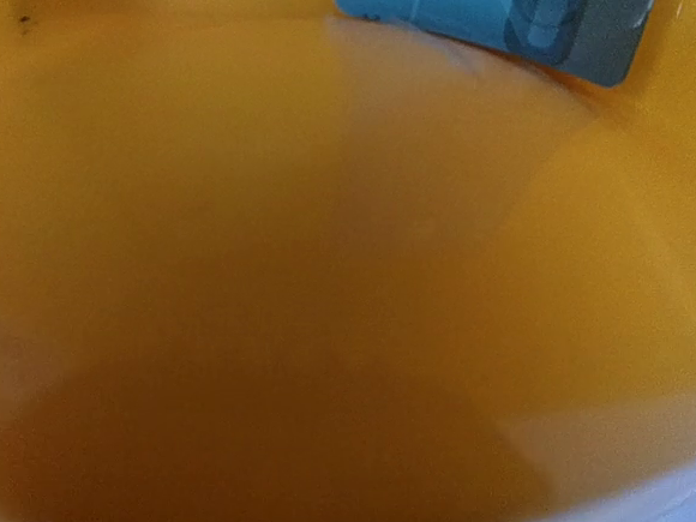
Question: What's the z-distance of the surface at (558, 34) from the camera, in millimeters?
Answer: About 56 millimeters.

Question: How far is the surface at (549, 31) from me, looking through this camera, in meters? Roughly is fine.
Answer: Estimated at 0.06 meters.

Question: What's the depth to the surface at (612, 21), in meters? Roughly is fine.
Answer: The surface at (612, 21) sits about 0.05 meters away.

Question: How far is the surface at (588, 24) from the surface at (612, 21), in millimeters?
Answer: I get 6 millimeters.

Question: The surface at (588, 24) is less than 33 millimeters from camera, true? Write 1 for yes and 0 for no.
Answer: 0

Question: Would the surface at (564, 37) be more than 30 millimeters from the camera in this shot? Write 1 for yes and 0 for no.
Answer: 1

